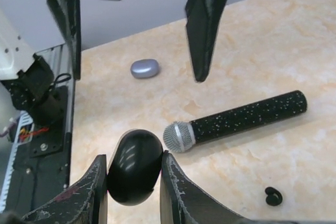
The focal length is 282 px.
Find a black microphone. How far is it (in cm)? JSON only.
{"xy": [239, 119], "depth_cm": 44.5}
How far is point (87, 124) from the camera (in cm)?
57.9
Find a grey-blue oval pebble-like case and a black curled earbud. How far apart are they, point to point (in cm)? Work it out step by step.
Grey-blue oval pebble-like case: pixel (144, 68), depth ≈ 61.3 cm
Black curled earbud: pixel (273, 196), depth ≈ 37.6 cm
Offset across the image ≈ 27.7 cm
Depth offset = 61.3 - 37.6 = 23.7 cm
Distance = √(offset across the image² + depth offset²) = √(27.7² + 23.7²) = 36.5 cm
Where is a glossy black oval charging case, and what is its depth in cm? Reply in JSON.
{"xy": [133, 166], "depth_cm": 12.8}
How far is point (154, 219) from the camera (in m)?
0.409
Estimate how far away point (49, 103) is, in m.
0.569
